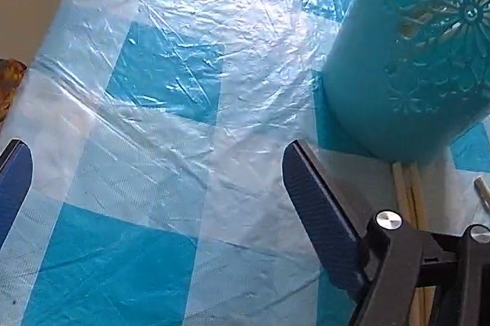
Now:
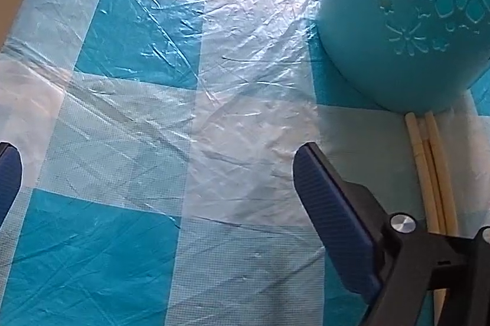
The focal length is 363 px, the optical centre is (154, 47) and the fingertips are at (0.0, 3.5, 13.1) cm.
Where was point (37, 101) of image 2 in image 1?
[68, 119]
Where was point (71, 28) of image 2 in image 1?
[102, 53]
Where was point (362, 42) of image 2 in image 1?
[363, 97]
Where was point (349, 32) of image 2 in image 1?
[353, 87]
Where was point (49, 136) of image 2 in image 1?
[80, 154]
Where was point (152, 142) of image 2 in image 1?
[174, 169]
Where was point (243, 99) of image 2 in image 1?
[256, 138]
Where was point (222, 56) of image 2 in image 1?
[238, 97]
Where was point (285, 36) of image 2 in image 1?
[294, 84]
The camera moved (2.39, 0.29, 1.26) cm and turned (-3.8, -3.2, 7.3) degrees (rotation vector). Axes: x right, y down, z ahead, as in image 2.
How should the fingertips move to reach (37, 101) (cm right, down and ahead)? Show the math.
Same point in image 1: (68, 119)
Lens distortion: small
Without the rotation = (68, 119) rotated by (3.8, 3.2, -7.3) degrees = (98, 102)
Parallax in x = 98 - 37 = 61 px
Pixels from centre = 98 - 154 = -56 px
Depth = (focal length · move right - pixels from centre · move ahead) / parallax = (363 · 2.39 - (-56) · 1.26) / 61 = (867.57 - (-70.56)) / 61 = 938.13 / 61 = 15.4 cm
Right of the camera ≈ -5.2 cm
Down from the camera ≈ 2.4 cm
Offset = (right, down, depth) - fingertips = (-5.2, 2.4, 15.4) - (0.0, 3.5, 13.1) = (-5.2, -1.1, 2.3) cm
Is that point where the fingertips would close? no
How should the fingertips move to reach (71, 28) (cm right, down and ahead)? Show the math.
Same point in image 1: (102, 53)
Lens distortion: small
Without the rotation = (102, 53) rotated by (3.8, 3.2, -7.3) degrees = (122, 34)
Parallax in x = 122 - 71 = 51 px
Pixels from centre = 122 - 154 = -32 px
Depth = (focal length · move right - pixels from centre · move ahead) / parallax = (363 · 2.39 - (-32) · 1.26) / 51 = (867.57 - (-40.32)) / 51 = 907.89 / 51 = 17.8 cm
Right of the camera = (x - centre x) · depth / focal length = (71 - 154) · 17.8 / 363 = -4.1 cm
Down from the camera = (y - centre y) · depth / focal length = (28 - 47) · 17.8 / 363 = -0.9 cm
Offset = (right, down, depth) - fingertips = (-4.1, -0.9, 17.8) - (0.0, 3.5, 13.1) = (-4.1, -4.4, 4.7) cm
Is that point where the fingertips would close? no
